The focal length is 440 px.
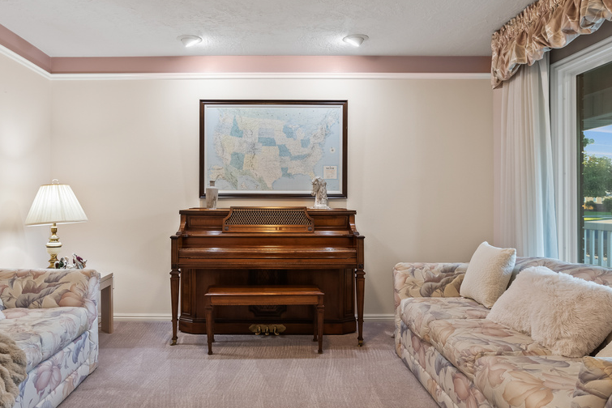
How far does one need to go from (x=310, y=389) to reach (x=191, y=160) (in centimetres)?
233

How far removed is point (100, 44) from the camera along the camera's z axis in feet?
12.0

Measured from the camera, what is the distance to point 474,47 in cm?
388

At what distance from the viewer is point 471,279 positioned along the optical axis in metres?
2.99

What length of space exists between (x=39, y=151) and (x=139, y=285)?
1471 mm

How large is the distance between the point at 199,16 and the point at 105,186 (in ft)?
5.92

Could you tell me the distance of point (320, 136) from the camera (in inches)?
158

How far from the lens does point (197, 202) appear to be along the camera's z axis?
4.01 meters

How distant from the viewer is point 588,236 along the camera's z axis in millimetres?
3097

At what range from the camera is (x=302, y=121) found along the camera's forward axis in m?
4.00

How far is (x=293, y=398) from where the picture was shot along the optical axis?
8.06ft

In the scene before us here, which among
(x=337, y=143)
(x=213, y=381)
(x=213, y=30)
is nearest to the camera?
(x=213, y=381)

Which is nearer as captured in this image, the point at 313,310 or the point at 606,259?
the point at 606,259

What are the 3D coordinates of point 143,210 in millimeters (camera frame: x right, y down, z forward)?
(-1499, 57, 3988)

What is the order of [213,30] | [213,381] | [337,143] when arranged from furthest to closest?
1. [337,143]
2. [213,30]
3. [213,381]

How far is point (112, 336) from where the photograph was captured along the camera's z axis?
3529 millimetres

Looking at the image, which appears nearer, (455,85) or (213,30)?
(213,30)

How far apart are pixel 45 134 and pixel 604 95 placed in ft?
14.4

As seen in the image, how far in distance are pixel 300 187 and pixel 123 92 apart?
1849mm

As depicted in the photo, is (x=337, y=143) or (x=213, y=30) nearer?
(x=213, y=30)

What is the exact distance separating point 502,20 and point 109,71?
332 cm

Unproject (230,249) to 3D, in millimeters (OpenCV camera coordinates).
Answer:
(-586, 355, 3366)

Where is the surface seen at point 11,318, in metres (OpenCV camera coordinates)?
(-1.65, 0.64, 2.39)
